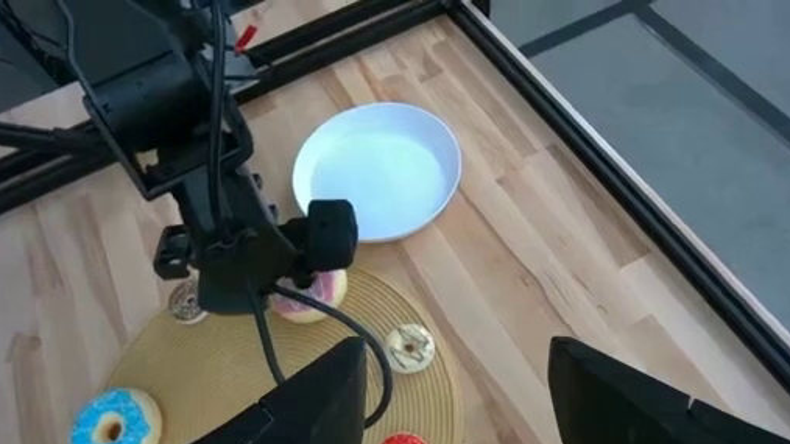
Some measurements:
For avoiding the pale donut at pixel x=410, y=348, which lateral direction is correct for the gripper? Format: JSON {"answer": "right"}
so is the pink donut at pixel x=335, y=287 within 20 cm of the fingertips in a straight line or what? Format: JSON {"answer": false}
